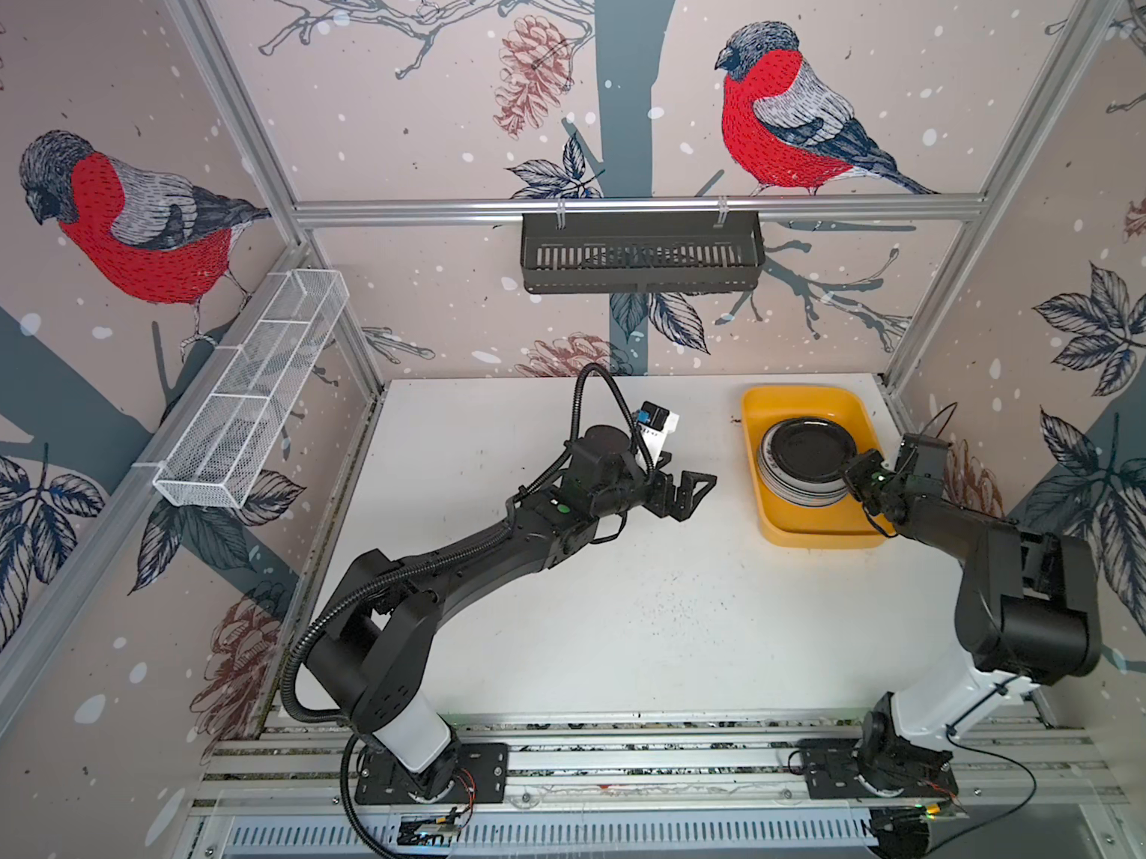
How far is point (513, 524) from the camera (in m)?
0.58
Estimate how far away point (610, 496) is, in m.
0.69
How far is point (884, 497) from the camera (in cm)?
76.6
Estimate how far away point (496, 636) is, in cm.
87.1
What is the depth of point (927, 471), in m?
0.76
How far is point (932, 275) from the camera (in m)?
1.06
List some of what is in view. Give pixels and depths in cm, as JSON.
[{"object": "black hanging wire basket", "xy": [680, 256], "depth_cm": 106.8}]
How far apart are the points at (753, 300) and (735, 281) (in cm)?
22.0
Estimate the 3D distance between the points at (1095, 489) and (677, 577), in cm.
60.0
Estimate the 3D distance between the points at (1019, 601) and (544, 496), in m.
0.49
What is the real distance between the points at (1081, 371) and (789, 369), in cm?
55.8
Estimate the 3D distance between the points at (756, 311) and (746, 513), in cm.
42.8
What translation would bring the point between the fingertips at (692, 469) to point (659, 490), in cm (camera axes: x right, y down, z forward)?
-5.7, 2.2, -8.6
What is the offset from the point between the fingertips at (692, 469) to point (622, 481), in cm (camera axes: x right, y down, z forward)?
-10.6, 0.9, -10.0
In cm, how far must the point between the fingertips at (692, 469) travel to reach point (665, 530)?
21.7
